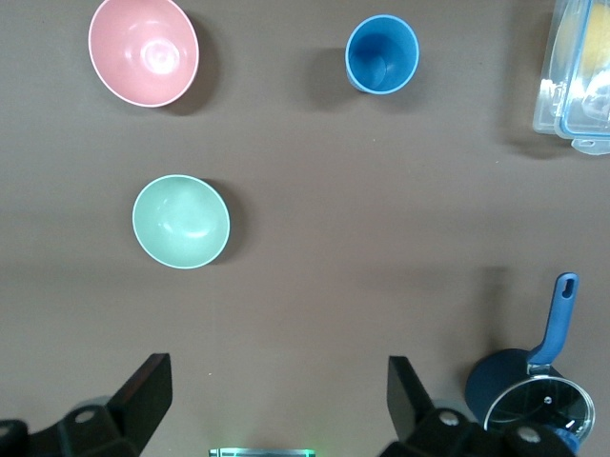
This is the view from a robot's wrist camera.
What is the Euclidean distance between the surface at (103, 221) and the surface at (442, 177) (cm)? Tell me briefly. That's roughly 45.9 centimetres.
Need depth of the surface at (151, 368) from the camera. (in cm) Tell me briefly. Estimated at 13.3 centimetres.
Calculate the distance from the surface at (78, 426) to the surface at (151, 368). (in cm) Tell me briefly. They're about 3.4 centimetres apart.
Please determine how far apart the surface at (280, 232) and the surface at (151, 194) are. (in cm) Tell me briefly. My estimate is 17.5 centimetres.
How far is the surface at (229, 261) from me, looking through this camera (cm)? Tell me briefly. Its depth is about 51.5 centimetres.
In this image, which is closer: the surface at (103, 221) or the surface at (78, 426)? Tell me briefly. the surface at (78, 426)
